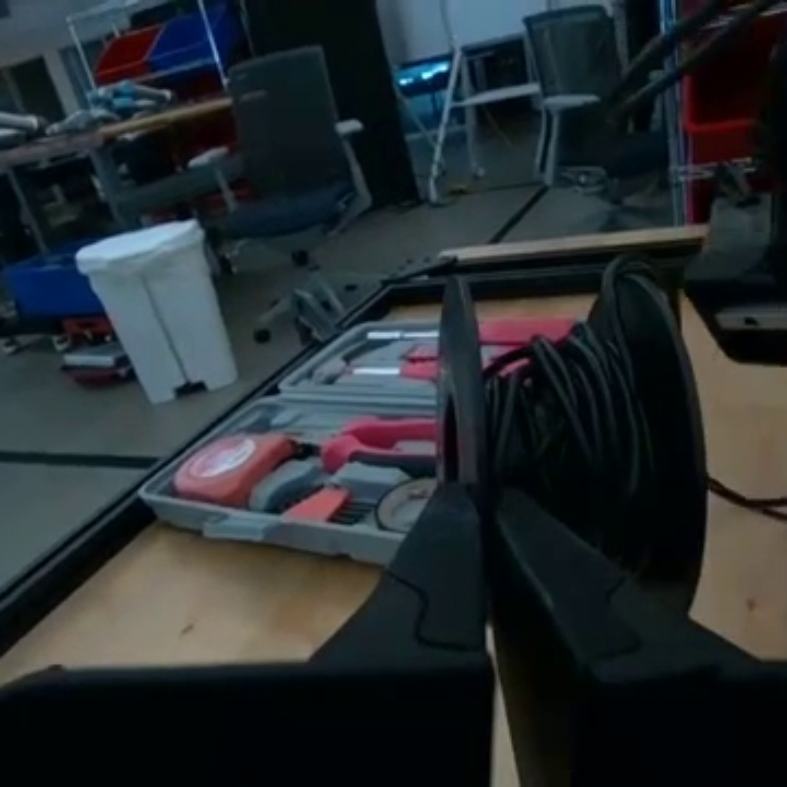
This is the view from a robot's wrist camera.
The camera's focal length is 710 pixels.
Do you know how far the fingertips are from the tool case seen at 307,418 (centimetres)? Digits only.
35.5
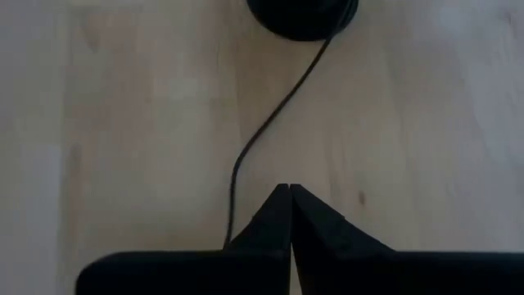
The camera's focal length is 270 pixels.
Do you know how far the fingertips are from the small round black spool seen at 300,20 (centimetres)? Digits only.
9.3
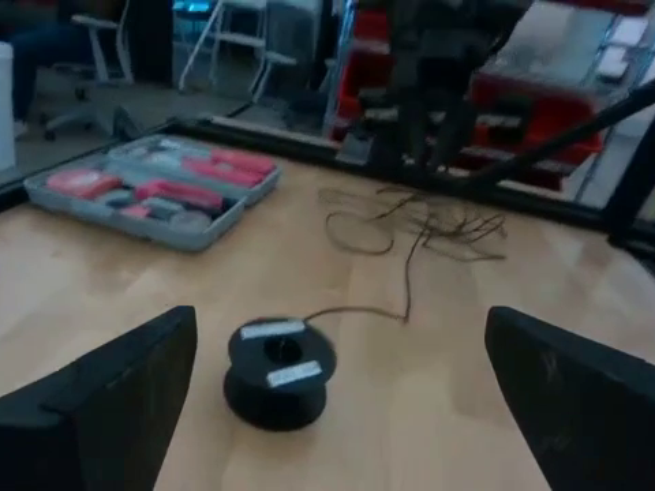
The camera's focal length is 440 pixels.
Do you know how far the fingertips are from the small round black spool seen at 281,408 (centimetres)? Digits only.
16.4
